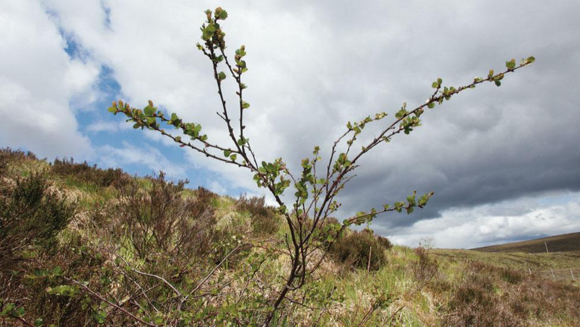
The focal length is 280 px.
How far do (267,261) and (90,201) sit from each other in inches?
166

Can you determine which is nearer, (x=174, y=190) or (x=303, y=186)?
(x=303, y=186)

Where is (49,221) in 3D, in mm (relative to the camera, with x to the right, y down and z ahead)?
(-2982, 722, 3449)

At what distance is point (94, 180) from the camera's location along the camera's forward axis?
23.5 ft

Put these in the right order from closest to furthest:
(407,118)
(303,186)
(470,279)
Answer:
(303,186) < (407,118) < (470,279)

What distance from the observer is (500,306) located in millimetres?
4637

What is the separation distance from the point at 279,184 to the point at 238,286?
2.43 m

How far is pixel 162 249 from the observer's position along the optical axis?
11.3ft

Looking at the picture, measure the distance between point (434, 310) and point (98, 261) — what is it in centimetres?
445

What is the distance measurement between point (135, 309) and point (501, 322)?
4.92 meters

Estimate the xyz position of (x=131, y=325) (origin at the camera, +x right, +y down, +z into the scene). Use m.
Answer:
(-1.16, 1.18, 2.04)

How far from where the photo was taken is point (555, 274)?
27484 millimetres

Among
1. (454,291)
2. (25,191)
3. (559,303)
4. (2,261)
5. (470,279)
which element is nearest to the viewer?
(2,261)

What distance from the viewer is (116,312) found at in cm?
211

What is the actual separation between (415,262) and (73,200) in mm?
7624

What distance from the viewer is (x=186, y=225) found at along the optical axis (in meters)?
4.09

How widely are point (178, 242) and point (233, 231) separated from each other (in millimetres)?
1317

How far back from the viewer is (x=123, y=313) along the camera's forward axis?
2150 millimetres

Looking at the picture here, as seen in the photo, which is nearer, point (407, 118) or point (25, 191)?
point (407, 118)

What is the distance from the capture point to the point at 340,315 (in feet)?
10.4

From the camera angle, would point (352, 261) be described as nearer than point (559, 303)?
Yes

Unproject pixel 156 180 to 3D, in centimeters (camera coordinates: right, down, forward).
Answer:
(-270, 35, 562)

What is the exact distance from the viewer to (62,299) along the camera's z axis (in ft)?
6.79
